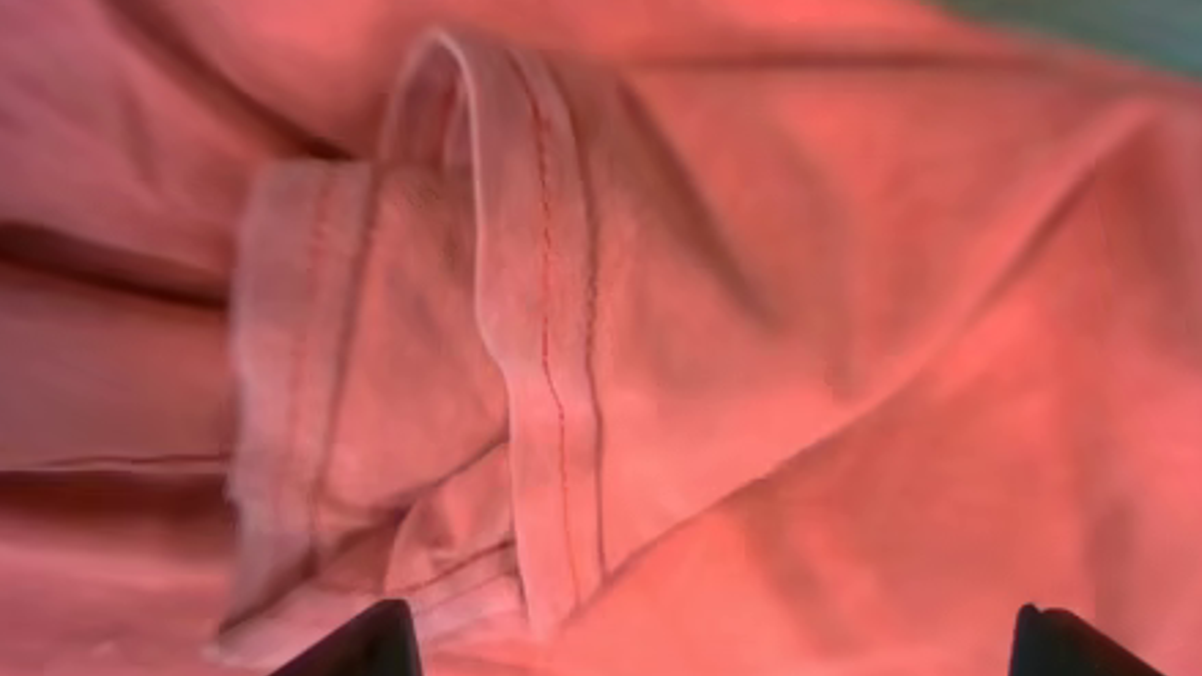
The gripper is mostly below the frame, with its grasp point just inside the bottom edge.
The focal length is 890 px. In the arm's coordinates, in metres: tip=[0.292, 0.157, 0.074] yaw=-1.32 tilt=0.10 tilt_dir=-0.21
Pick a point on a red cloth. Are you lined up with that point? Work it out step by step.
Red cloth: pixel (740, 332)
Spot straight below the gripper: (720, 382)
Offset right in the picture ≈ 0.003 m
Offset up in the picture ≈ 0.008 m
Picture right, in the arm's axes = (cos(yaw), sin(yaw)) = (cos(-1.32), sin(-1.32)) = (0.248, -0.969)
Picture up, in the arm's axes = (-sin(yaw), cos(yaw)) = (0.969, 0.248)
Move = offset right × picture right + offset up × picture up = 0.003 × (0.248, -0.969) + 0.008 × (0.969, 0.248) = (0.008, -0.001) m
New position = tip + move = (0.292, 0.157) + (0.008, -0.001) = (0.300, 0.156) m
Length of the move = √(0.008² + (-0.001)²) = 0.008 m
Lined up (within 0.02 m)? 0.008 < 0.02, so yes
